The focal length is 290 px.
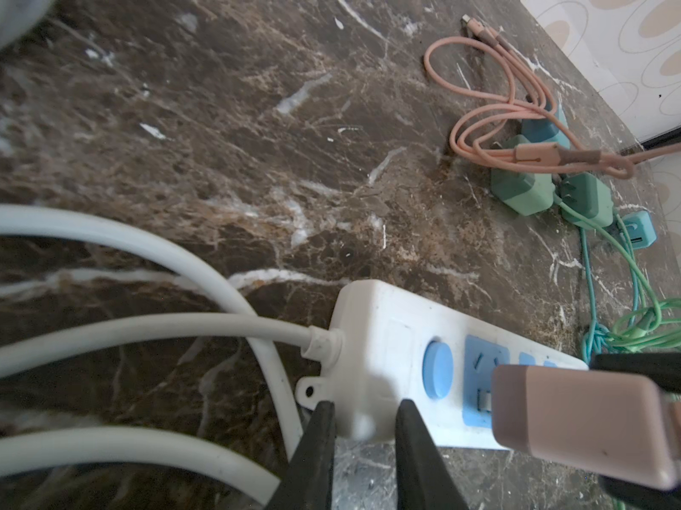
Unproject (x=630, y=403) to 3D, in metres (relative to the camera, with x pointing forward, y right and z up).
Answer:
(0.071, 0.079, -0.038)

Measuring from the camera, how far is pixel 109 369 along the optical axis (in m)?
0.088

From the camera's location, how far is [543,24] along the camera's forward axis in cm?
39.7

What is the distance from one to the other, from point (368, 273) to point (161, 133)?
97mm

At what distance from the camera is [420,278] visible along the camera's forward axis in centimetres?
15.5

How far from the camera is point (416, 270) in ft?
0.509

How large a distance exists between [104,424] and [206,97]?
109 mm

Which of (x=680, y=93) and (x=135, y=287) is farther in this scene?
(x=680, y=93)

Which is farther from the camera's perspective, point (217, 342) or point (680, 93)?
point (680, 93)

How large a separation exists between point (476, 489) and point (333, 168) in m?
0.172

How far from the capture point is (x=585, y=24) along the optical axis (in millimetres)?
396

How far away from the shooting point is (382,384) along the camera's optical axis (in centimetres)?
9.6

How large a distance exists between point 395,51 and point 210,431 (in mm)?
216

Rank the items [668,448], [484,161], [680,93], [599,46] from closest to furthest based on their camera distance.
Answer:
[668,448] → [484,161] → [599,46] → [680,93]

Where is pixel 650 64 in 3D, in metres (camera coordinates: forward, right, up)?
(0.439, 0.526, 0.302)

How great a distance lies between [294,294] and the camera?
0.391 feet

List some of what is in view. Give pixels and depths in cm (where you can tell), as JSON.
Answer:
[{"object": "plug", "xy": [579, 424], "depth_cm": 7.8}, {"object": "pink cable", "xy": [511, 111]}, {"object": "strip", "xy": [401, 353], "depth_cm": 10.2}]

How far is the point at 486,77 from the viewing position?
24.5 centimetres
